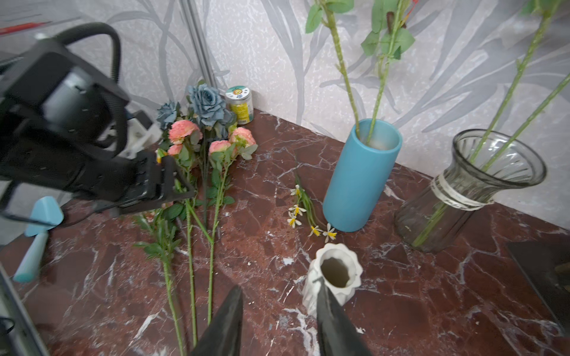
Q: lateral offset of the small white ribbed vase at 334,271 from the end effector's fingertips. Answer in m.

0.070 to the right

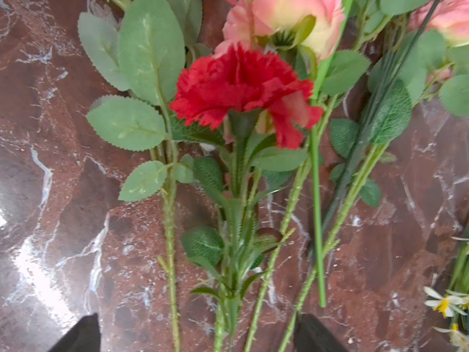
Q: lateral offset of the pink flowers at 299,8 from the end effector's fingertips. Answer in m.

0.059 to the right

